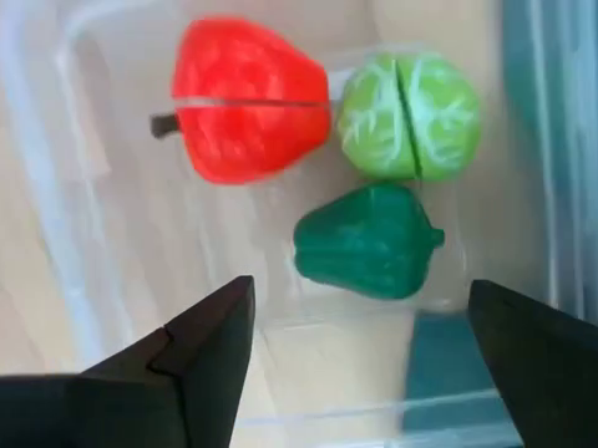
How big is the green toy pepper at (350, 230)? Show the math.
Actual span ~ 5.1 cm
Edge pixels: (303, 218), (430, 253)
Span in the image = sqrt((430 - 303)**2 + (253 - 218)**2) = 132 px
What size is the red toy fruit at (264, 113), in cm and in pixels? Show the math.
Actual span ~ 5.7 cm
Edge pixels: (173, 80), (327, 137)
Span in the image = sqrt((327 - 173)**2 + (137 - 80)**2) = 164 px
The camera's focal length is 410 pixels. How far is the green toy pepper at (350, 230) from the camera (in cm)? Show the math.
Distance = focal length * actual span / span in the image = 410 * 5.1 / 132 = 15.8 cm
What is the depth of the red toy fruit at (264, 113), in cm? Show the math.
Distance = focal length * actual span / span in the image = 410 * 5.7 / 164 = 14.2 cm
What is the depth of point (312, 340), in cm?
20.4
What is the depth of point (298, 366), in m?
0.21
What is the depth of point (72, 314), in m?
0.21
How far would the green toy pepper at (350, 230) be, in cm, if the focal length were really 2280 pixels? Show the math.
Distance = focal length * actual span / span in the image = 2280 * 5.1 / 132 = 88.1 cm
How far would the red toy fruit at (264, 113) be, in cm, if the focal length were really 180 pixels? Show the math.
Distance = focal length * actual span / span in the image = 180 * 5.7 / 164 = 6.3 cm
